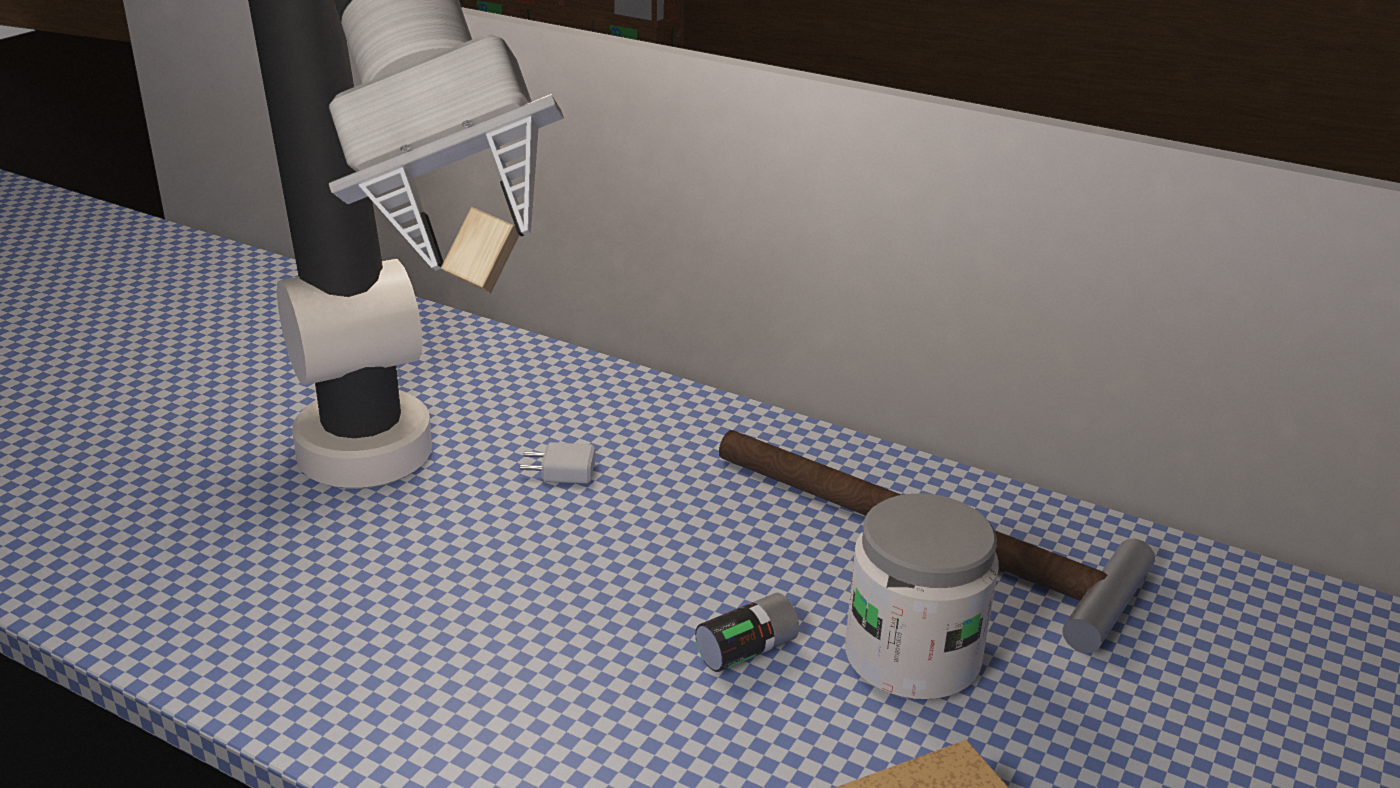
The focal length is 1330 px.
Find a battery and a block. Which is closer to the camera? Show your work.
Battery: pixel (746, 631), depth ≈ 85.6 cm
Block: pixel (481, 250), depth ≈ 66.9 cm
Depths: 66.9 < 85.6
Answer: block
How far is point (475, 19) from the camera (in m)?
1.426
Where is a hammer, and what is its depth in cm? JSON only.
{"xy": [1013, 553], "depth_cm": 94.6}
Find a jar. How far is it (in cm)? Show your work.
Location: (921, 595)
Endpoints: (909, 697), (934, 495)
Size in the image = sqrt((934 - 909)^2 + (697 - 495)^2) = 204 px
Real size ≈ 12.8 cm
Depth = focal length * real size / size in the image = 1330 * 12.8 / 204 = 83.5 cm
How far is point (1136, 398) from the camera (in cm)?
123.5
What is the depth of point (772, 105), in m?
1.292
